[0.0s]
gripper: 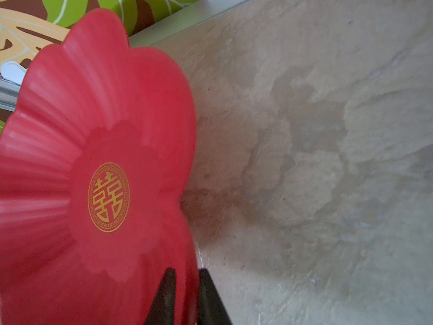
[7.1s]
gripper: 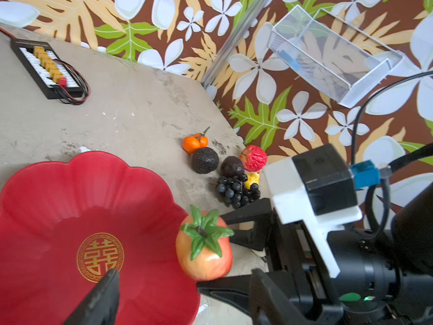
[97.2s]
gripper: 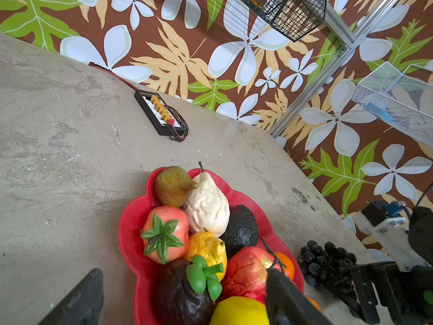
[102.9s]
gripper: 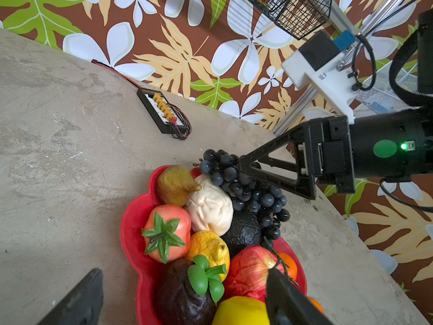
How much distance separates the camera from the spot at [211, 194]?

The spot at [211, 194] is at a depth of 27.5 cm.

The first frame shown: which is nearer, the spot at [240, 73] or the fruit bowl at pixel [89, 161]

For the spot at [240, 73] versus the fruit bowl at pixel [89, 161], closer to the camera is the spot at [240, 73].

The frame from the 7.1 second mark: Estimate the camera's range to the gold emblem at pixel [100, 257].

The gold emblem at pixel [100, 257] has a depth from the camera of 24.9 cm.

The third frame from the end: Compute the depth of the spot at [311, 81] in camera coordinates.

The camera sees the spot at [311, 81] at a depth of 62.9 cm.

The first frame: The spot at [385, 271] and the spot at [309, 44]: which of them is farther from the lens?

Given the spot at [385, 271] and the spot at [309, 44], the farther one from the lens is the spot at [309, 44].

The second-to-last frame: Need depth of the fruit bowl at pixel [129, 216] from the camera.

The camera is separated from the fruit bowl at pixel [129, 216] by 20.6 cm.

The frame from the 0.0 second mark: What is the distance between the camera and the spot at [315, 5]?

The z-distance from the camera to the spot at [315, 5] is 13.0 cm.

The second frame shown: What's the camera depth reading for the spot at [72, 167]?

The estimated depth of the spot at [72, 167] from the camera is 24.6 cm.

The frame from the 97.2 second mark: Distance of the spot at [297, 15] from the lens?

The spot at [297, 15] is at a depth of 64.8 cm.

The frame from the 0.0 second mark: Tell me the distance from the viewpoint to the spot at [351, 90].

Seen from the camera, the spot at [351, 90] lies at a depth of 11.8 cm.

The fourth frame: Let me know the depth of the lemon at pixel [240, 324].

The estimated depth of the lemon at pixel [240, 324] from the camera is 16.7 cm.

